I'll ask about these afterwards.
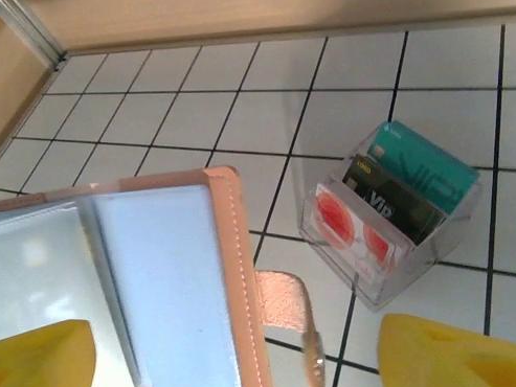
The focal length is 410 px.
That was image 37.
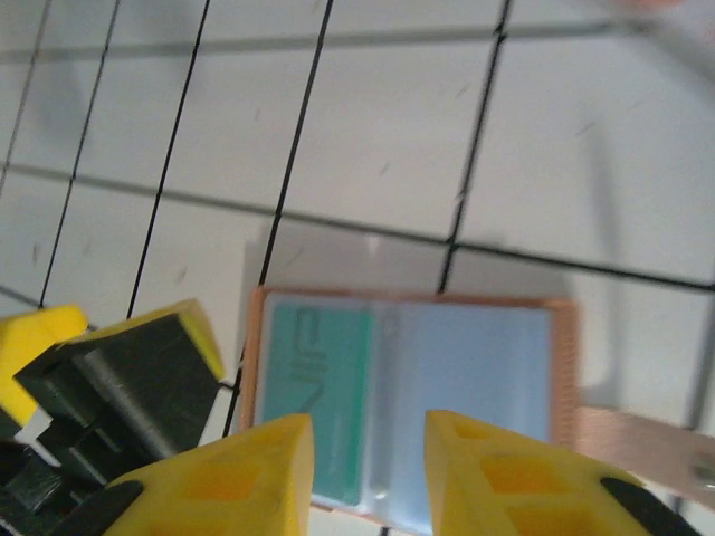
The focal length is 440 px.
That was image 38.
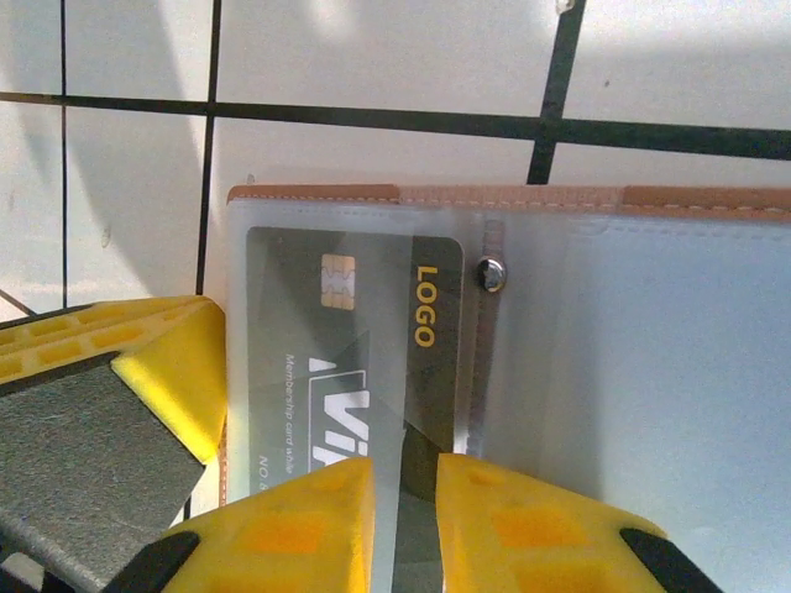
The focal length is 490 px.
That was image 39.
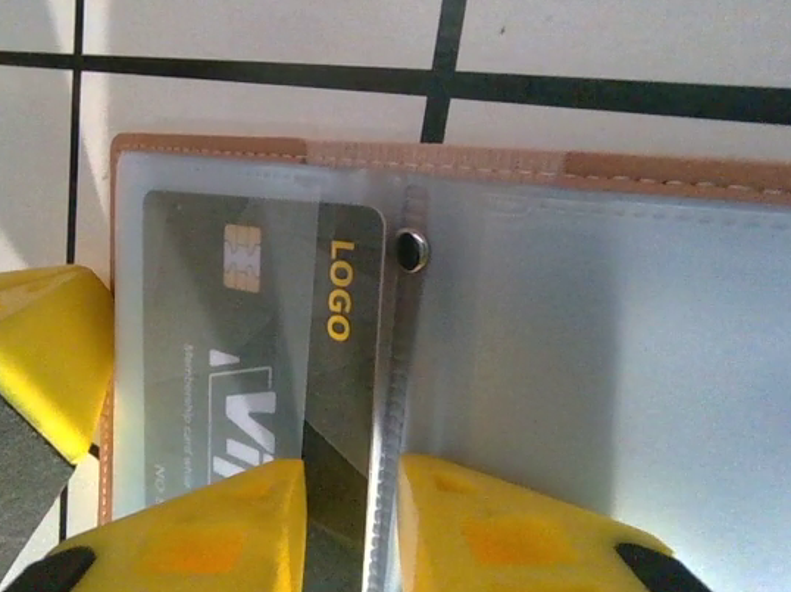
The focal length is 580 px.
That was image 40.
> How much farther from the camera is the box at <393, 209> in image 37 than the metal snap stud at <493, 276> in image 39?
253 millimetres
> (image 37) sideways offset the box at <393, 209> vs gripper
Right: 135 millimetres
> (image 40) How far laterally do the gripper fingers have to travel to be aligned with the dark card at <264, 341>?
Left: 15 millimetres
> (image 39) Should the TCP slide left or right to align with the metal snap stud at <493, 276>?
Right
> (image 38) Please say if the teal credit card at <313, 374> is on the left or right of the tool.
Left
